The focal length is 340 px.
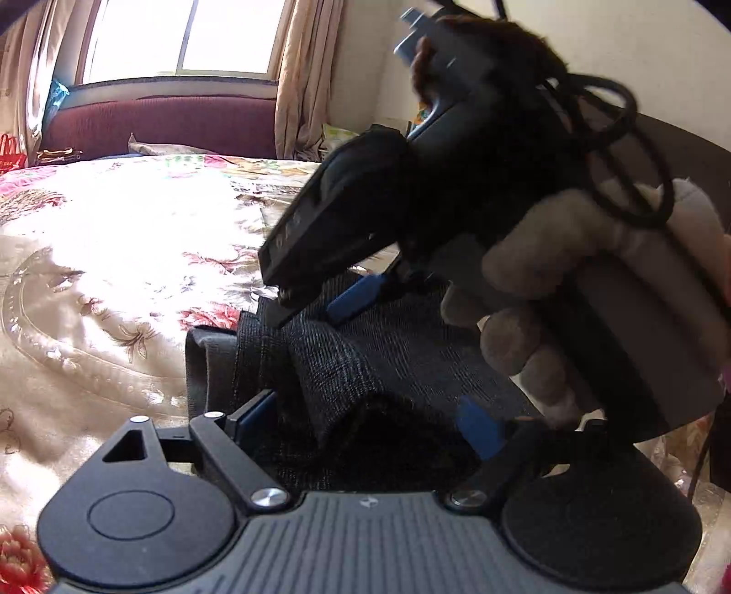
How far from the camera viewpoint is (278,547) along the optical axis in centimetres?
4.6

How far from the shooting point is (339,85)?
1.963 meters

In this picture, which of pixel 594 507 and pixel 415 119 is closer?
pixel 594 507

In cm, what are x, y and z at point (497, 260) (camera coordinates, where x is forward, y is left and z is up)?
(9.4, -3.8, 1.7)

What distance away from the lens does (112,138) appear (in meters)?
1.371

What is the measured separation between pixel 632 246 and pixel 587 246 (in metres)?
0.013

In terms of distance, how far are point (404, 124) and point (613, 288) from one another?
2.223 metres

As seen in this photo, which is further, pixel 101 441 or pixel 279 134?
pixel 279 134

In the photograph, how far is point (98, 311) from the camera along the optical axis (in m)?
0.251

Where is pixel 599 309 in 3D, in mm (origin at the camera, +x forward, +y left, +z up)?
(81, -65, 3)

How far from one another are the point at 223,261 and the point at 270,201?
0.283m

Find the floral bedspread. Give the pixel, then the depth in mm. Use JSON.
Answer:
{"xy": [114, 283], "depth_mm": 299}

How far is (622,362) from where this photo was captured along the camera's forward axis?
0.251ft

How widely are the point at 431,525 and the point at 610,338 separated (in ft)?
0.231

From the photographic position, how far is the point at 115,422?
0.176m

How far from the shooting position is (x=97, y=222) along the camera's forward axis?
415 mm

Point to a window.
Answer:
[182,36]

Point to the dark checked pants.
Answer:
(346,365)

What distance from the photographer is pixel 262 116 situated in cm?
181.3

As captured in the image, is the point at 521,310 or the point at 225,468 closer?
the point at 225,468
